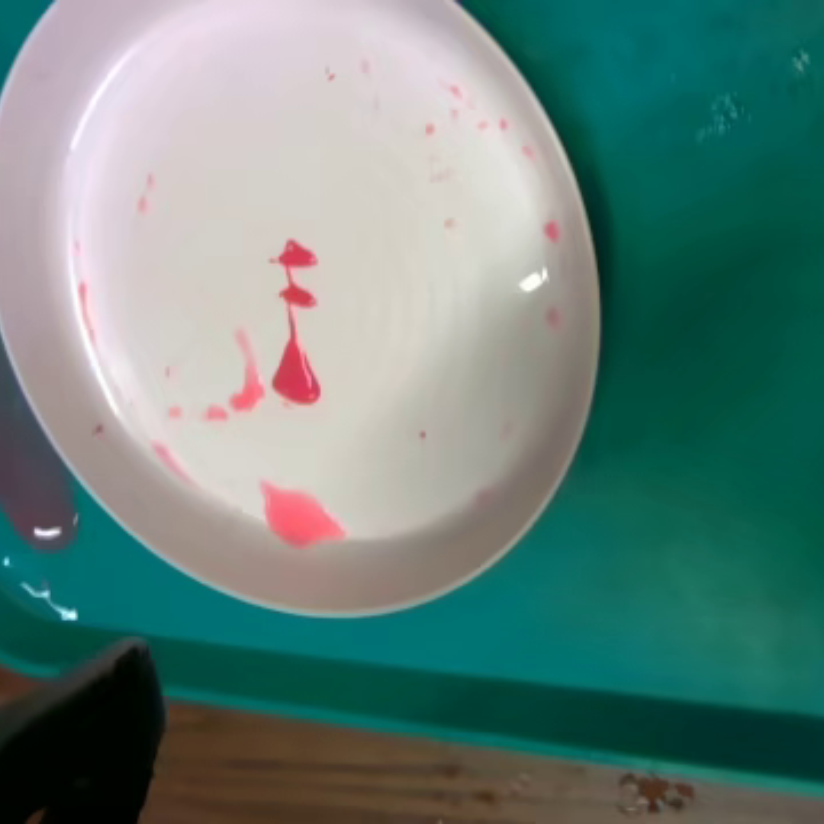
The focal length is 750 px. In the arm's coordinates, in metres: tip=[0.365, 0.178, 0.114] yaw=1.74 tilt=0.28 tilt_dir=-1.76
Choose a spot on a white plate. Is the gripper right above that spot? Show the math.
White plate: pixel (294, 259)
Going straight down, the gripper lands at: (608, 404)
Offset right in the picture ~ -0.091 m
Offset up in the picture ~ 0.035 m
Picture right, in the arm's axes = (cos(yaw), sin(yaw)) = (cos(1.74), sin(1.74)) = (-0.168, 0.986)
Picture up, in the arm's axes = (-sin(yaw), cos(yaw)) = (-0.986, -0.168)
Move = offset right * picture right + offset up * picture up = -0.091 * (-0.168, 0.986) + 0.035 * (-0.986, -0.168) = (-0.019, -0.096) m
New position = tip + move = (0.365, 0.178) + (-0.019, -0.096) = (0.346, 0.082) m
Distance to move = sqrt((-0.019)**2 + (-0.096)**2) = 0.098 m
Lined up (within 0.02 m)? 0.098 >= 0.02, so no
